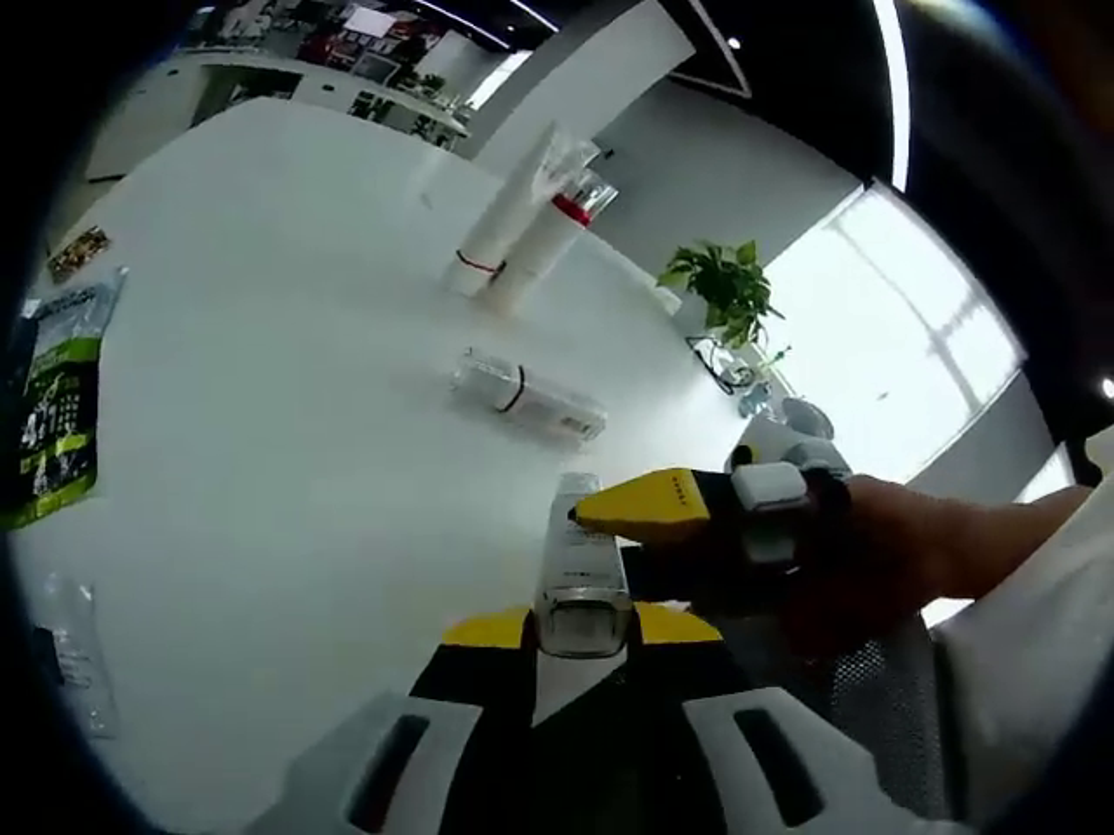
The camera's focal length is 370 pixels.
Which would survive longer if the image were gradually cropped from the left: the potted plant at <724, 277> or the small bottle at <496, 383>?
The potted plant
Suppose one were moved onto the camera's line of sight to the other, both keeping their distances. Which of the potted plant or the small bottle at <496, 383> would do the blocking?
The small bottle
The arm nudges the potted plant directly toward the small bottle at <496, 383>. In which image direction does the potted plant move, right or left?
Left
